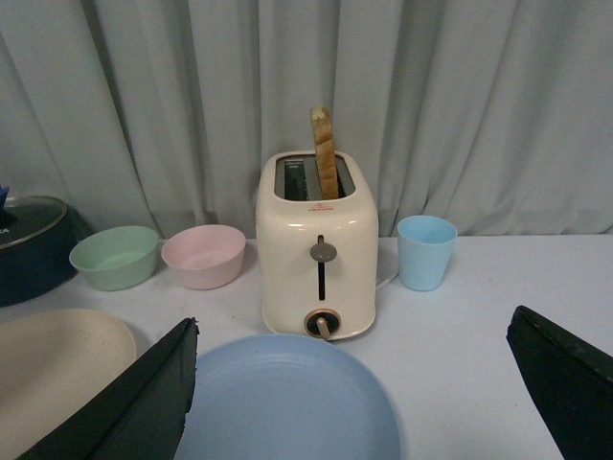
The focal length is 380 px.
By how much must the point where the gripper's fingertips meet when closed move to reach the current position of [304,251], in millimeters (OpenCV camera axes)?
(-11, -6, 268)

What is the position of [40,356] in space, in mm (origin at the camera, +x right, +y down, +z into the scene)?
(-298, 137, 422)

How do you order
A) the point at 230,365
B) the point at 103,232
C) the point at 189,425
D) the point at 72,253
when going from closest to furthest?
the point at 189,425 < the point at 230,365 < the point at 72,253 < the point at 103,232

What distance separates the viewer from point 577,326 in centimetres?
45.7

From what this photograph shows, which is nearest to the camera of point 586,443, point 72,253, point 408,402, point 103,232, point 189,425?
point 586,443

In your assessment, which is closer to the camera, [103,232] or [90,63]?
[90,63]

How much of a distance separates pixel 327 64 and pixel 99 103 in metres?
0.301

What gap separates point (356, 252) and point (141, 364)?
0.306m

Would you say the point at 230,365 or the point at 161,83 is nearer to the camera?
the point at 230,365

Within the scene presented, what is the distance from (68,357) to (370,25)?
1.681ft

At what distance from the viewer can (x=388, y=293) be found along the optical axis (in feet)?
1.686

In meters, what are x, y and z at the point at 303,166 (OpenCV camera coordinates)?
(-0.005, -0.091, 0.511)

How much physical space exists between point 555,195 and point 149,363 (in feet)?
2.144

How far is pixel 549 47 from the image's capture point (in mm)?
474

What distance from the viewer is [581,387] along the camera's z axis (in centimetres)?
7.3

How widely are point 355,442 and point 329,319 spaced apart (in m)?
0.118

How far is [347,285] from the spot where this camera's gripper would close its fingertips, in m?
0.293

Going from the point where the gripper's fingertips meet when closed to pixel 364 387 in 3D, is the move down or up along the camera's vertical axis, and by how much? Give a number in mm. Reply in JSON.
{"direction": "down", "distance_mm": 124}

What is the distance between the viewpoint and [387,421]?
12.91 inches

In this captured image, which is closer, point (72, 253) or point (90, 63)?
point (90, 63)

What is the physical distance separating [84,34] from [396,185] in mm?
448

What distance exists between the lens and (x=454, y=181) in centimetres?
55.8

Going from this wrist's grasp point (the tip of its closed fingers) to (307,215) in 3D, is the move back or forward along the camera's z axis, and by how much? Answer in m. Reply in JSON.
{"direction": "forward", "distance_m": 0.271}

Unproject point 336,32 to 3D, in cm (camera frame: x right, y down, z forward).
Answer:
(3.7, -25.2, 47.1)

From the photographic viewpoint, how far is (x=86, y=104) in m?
0.492

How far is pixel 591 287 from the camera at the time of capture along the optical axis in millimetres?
519

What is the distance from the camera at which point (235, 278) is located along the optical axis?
0.548 metres
